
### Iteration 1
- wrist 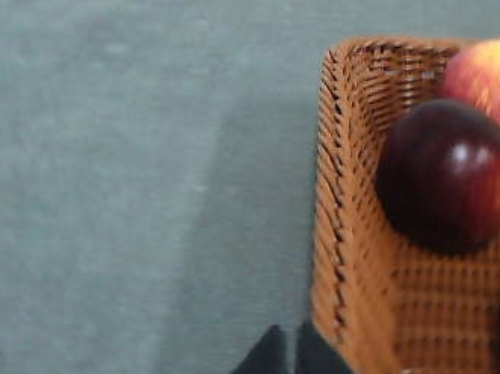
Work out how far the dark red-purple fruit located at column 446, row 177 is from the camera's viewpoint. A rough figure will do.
Around 29cm.

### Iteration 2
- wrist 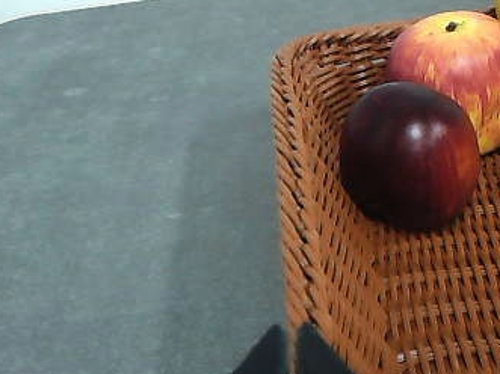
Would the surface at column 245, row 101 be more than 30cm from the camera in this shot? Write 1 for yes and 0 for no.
1
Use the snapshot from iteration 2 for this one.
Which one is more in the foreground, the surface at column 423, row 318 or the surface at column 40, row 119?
The surface at column 423, row 318.
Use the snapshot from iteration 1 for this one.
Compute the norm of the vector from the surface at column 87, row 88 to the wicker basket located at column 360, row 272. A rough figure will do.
Around 29cm.
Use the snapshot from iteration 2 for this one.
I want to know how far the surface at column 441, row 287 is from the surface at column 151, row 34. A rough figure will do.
Around 43cm.
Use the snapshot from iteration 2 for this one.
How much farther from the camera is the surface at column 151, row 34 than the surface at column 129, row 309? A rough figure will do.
Around 32cm.
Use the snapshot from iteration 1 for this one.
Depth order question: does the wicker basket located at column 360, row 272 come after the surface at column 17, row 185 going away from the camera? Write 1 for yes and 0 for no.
0
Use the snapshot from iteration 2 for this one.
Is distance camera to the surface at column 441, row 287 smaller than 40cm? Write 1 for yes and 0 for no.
1
